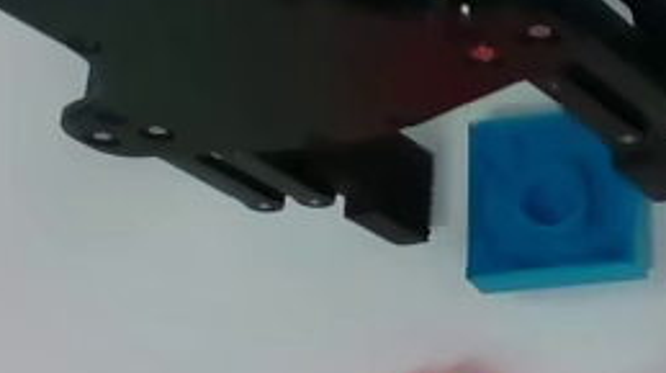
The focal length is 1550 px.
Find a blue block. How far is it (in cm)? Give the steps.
Position in the image: (559, 217)
Edges: (468, 207), (637, 192)
Apparent size = √((637 - 468)² + (207 - 192)²) = 170 px
True size ≈ 3.2 cm
Distance from the camera = focal length × true size / apparent size = 1550 × 3.2 / 170 = 29.2 cm
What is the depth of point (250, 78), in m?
0.22
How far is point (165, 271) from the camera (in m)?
0.32
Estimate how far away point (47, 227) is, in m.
0.34
